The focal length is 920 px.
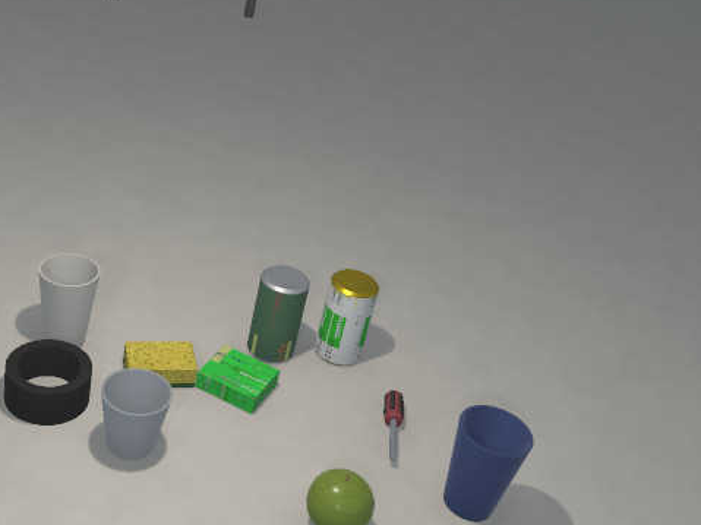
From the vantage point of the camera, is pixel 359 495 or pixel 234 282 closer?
pixel 359 495

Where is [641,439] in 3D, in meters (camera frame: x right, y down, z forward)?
(0.388, 0.237, 1.299)

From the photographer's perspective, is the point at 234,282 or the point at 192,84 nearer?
the point at 234,282

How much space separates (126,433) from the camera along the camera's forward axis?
3.307 feet

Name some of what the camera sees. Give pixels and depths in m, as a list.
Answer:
- box (237,379): 1.163 m
- screwdriver (392,418): 1.185 m
- cup (68,300): 1.115 m

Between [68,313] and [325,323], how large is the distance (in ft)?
1.14

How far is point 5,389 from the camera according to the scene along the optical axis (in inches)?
41.56

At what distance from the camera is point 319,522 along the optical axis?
0.99m

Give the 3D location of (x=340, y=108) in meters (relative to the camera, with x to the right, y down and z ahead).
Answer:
(-0.023, -0.353, 2.103)

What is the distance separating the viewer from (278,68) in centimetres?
225.4

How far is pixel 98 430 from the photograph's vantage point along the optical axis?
106.5 centimetres

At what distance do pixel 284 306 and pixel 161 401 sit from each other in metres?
0.22

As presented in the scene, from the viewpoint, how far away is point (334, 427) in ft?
3.84

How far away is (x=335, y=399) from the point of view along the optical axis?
1217 millimetres

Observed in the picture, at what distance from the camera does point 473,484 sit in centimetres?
105.5

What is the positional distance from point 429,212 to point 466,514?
764mm

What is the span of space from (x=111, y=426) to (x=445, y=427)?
1.454ft
